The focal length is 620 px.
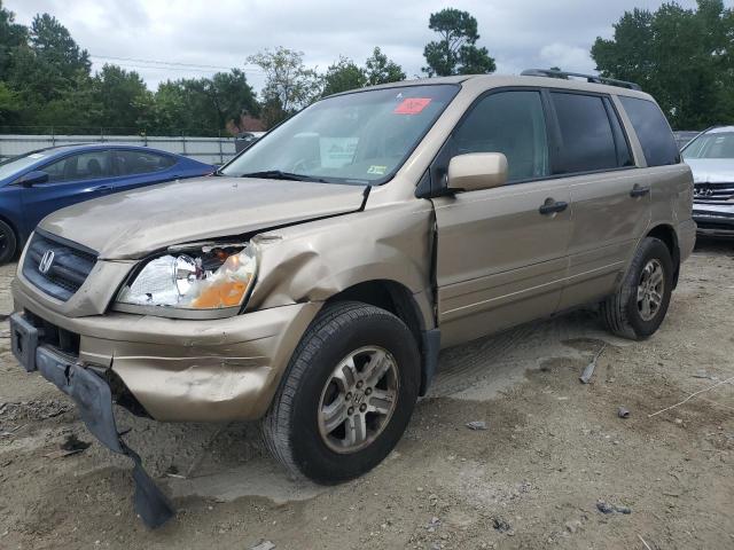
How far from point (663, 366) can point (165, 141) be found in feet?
84.6

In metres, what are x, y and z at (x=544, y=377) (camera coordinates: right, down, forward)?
(1.14, 0.66, 4.00)

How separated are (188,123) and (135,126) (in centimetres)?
616

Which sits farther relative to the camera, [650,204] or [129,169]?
[129,169]

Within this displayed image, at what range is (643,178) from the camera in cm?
433

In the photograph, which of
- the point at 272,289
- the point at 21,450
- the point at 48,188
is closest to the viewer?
the point at 272,289

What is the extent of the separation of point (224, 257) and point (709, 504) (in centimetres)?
226

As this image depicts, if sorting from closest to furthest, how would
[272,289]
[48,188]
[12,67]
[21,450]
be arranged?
1. [272,289]
2. [21,450]
3. [48,188]
4. [12,67]

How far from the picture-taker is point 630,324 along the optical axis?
4551mm

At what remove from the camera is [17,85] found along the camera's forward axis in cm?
4697

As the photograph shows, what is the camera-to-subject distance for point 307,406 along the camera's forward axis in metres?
2.47

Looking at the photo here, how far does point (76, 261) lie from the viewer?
255 centimetres

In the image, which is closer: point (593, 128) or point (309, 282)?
point (309, 282)

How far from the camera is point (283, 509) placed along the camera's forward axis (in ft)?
8.54

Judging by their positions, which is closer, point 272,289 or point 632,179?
point 272,289

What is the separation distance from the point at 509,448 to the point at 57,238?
232 centimetres

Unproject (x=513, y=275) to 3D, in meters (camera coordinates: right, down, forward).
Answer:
(0.79, 0.00, 3.38)

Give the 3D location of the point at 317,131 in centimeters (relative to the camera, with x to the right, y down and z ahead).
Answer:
(-29, -84, 362)

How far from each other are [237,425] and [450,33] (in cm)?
7394

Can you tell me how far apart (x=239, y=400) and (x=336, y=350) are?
442 mm

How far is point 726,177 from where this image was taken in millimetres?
8273

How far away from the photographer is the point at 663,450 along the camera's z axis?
308cm

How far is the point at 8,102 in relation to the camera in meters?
38.2
